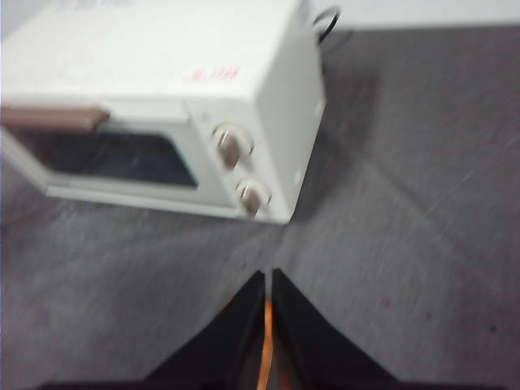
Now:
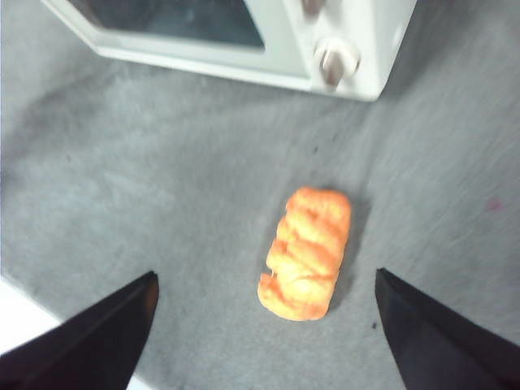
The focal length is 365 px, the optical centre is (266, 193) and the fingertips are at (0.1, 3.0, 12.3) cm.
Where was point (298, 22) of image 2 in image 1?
[221, 169]
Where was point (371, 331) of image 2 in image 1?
out of view
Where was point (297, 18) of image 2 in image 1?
[220, 166]
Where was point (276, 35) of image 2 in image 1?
[206, 178]
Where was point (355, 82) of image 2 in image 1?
[270, 210]
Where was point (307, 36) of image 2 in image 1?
[229, 179]
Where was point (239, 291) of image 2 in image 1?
out of view
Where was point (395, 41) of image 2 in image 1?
[296, 181]
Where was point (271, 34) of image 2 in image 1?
[203, 177]
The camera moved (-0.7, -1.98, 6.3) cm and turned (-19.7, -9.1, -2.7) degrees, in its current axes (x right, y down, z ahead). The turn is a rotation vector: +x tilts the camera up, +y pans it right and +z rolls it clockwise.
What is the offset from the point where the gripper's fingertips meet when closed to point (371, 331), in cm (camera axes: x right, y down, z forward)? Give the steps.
Match in image 1: out of view, so can't triangulate
Estimated depth: about 28.3 cm
Right of the camera = (x - centre x) * depth / focal length = (371 - 266) * 28.3 / 365 = 8.1 cm
Down from the camera = (y - centre y) * depth / focal length = (331 - 193) * 28.3 / 365 = 10.7 cm
Offset = (right, down, depth) - fingertips = (8.1, 10.7, 28.3) - (0.1, 3.0, 12.3) = (8.0, 7.7, 16.0) cm
Between the fingers? no
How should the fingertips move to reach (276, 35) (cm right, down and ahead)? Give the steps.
Match in image 1: (206, 178)
Lens distortion: small
With the camera's turn undone = (206, 178) rotated by (19.7, 9.1, 2.7) degrees = (267, 44)
Parallax in x = 267 - 276 = -9 px, too small to triangulate
Estimated depth: about 30.1 cm
Right of the camera = (x - centre x) * depth / focal length = (276 - 266) * 30.1 / 365 = 0.8 cm
Down from the camera = (y - centre y) * depth / focal length = (35 - 193) * 30.1 / 365 = -13.0 cm
Offset = (right, down, depth) - fingertips = (0.8, -13.0, 30.1) - (0.1, 3.0, 12.3) = (0.7, -16.0, 17.8) cm
Between the fingers? no
